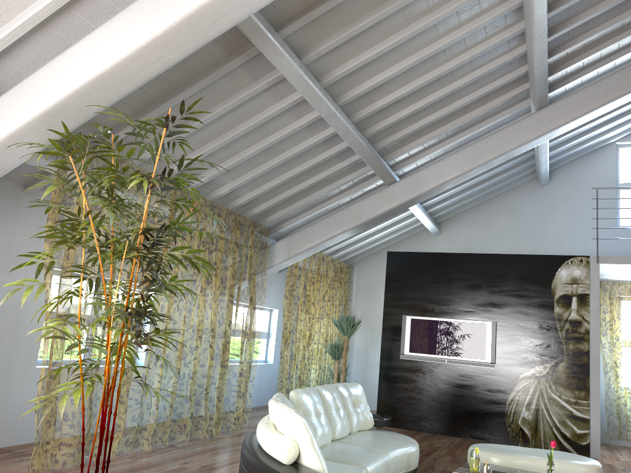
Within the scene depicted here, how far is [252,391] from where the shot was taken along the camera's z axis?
11564mm

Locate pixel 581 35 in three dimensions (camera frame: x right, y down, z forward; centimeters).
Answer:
(282, -214, 581)

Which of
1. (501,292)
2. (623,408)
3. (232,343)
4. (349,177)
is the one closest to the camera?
(349,177)

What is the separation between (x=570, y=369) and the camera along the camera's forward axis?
723 centimetres

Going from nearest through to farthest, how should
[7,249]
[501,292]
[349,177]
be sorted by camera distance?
[7,249] → [349,177] → [501,292]

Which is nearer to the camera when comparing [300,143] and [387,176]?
[300,143]

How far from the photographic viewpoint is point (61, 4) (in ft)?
10.9

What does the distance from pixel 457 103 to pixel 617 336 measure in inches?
378

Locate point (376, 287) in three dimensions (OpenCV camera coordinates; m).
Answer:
(1.14, 0.96, 10.22)

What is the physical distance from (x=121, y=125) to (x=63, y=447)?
529 centimetres

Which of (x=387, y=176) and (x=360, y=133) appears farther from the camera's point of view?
(x=387, y=176)

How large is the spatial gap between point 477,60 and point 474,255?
327 cm

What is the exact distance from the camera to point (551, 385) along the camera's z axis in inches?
286

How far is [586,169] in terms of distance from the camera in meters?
9.22

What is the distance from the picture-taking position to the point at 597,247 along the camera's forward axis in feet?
24.1

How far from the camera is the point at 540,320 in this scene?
748 cm

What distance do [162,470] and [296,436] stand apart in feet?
7.05

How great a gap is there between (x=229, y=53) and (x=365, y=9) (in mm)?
1131

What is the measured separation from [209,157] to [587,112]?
14.1ft

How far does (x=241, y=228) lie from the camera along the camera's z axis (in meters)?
10.4

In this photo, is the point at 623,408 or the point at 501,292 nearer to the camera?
the point at 501,292

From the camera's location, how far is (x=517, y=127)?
654 centimetres

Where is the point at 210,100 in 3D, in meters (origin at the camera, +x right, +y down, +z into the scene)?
(-0.91, -1.18, 4.71)
